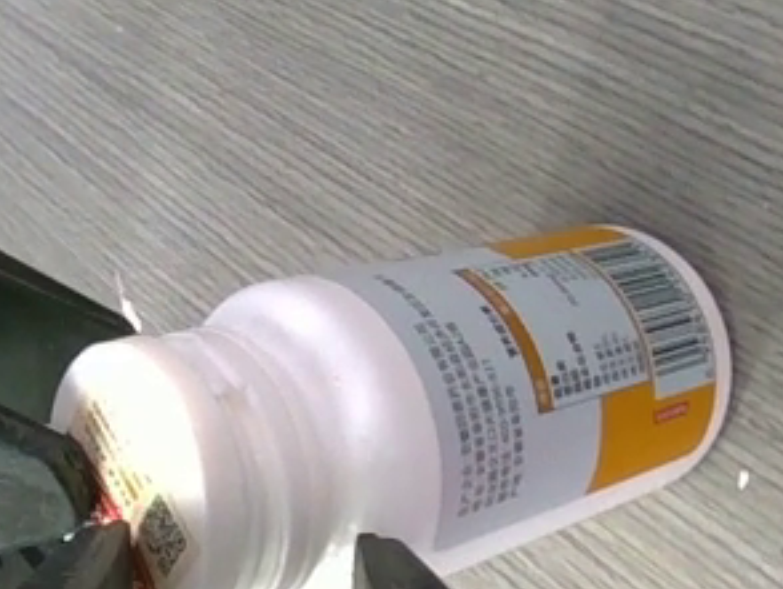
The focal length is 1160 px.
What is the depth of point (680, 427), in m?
0.185
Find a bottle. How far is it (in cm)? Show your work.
Location: (443, 403)
Edge pixels: (349, 269), (461, 565)
Apparent size = √((461 - 349)² + (565 - 269)²) = 316 px
Real size ≈ 4.5 cm
Distance from the camera = focal length × real size / apparent size = 1160 × 4.5 / 316 = 16.5 cm
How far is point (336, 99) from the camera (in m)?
0.256
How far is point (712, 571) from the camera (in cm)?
20.6
